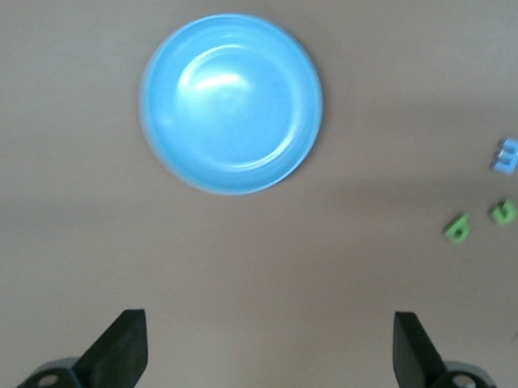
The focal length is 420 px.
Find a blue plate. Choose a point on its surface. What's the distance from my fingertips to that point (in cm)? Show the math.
Where the fingertips would meet: pixel (269, 335), depth ~ 16.4 cm
Blue plate: pixel (231, 92), depth ~ 48.0 cm
Ahead = object depth - fingertip depth = 48.0 - 16.4 = 31.6 cm
Right of the fingertips ~ -6.4 cm
Down from the fingertips ~ -16.0 cm
Straight-line distance = sqrt(ahead**2 + right**2 + down**2) = sqrt(31.6**2 + (-6.4)**2 + (-16.0)**2) = 36.0 cm
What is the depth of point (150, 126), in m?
0.47
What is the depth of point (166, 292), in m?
0.55
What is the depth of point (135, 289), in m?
0.55
